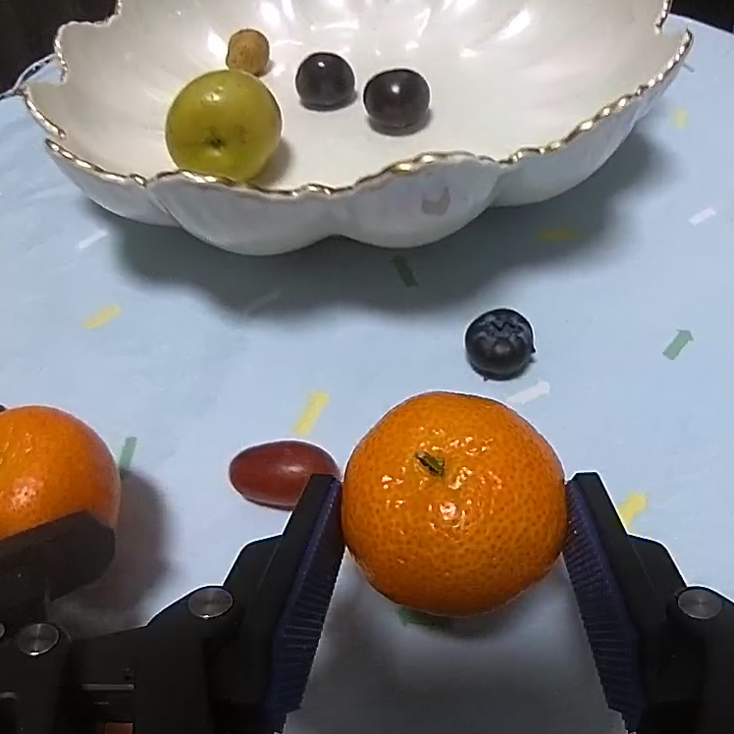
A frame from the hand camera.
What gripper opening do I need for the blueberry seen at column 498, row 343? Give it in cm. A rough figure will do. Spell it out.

Two centimetres.

